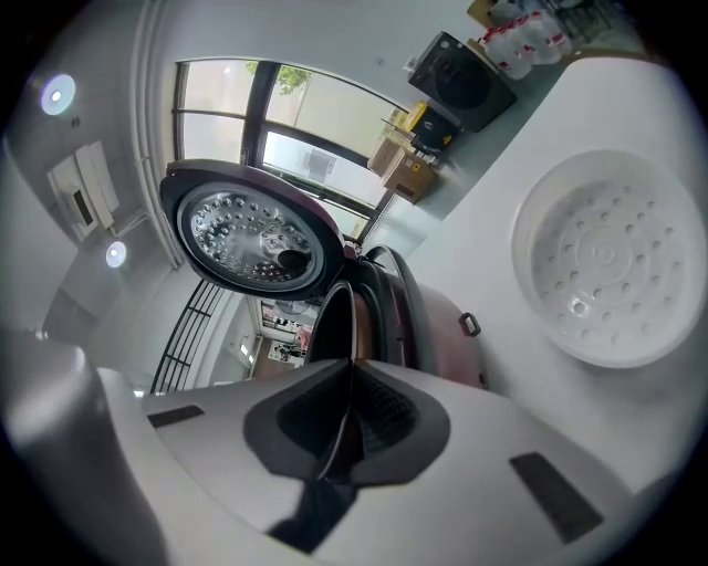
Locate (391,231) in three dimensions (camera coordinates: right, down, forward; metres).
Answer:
(0.553, -0.739, 2.454)

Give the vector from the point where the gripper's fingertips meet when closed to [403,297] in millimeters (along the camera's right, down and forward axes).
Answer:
(50, -37, 38)

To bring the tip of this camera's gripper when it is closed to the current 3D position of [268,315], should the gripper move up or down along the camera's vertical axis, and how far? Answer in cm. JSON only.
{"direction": "down", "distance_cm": 140.2}

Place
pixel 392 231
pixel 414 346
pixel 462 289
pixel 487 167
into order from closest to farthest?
pixel 414 346 < pixel 462 289 < pixel 487 167 < pixel 392 231

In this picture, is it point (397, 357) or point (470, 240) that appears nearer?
point (397, 357)

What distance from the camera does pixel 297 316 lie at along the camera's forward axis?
4794 mm

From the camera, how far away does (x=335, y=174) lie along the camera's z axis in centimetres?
250.1

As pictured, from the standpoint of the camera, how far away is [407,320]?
0.418 feet

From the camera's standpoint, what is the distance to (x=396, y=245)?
85.52 inches

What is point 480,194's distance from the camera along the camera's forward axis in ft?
0.857

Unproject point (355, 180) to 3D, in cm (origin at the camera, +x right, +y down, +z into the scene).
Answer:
(1.6, -168.7, 258.5)

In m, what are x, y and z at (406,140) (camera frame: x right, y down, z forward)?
(0.652, -1.754, 1.690)

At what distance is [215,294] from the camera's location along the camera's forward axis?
3.616 meters

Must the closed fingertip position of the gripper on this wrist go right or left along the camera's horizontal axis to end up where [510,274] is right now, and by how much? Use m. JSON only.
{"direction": "right", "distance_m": 0.217}

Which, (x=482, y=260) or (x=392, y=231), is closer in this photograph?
(x=482, y=260)

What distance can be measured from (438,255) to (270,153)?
3.178 meters

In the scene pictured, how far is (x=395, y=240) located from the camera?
223.3 cm

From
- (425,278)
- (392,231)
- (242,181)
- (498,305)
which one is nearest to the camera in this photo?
(242,181)

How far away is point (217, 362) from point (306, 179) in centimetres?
427.4

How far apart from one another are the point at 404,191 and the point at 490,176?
187.0 centimetres

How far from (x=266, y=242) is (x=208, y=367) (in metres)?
4.230

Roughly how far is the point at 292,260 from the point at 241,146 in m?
3.321

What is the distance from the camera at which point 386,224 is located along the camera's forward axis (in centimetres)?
267.1

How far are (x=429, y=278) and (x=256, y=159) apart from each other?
3.335m

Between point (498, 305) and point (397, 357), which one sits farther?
point (498, 305)

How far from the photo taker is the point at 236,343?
4526 millimetres

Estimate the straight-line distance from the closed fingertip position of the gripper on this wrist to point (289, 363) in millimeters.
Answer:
8127
